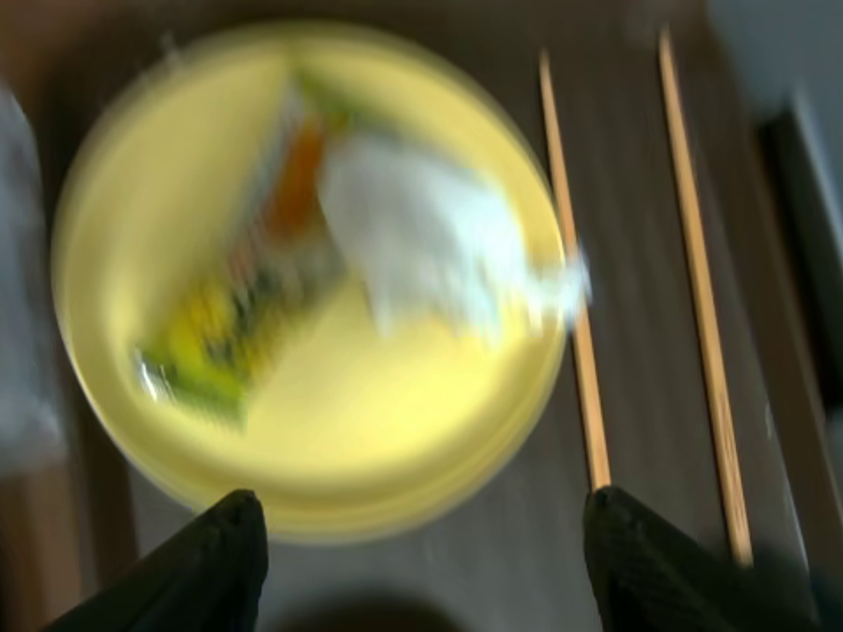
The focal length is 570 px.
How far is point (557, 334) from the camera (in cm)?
22.8
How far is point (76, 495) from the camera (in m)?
0.199
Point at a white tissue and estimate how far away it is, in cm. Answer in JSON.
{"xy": [422, 222], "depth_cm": 20.6}
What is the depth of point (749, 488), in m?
0.247
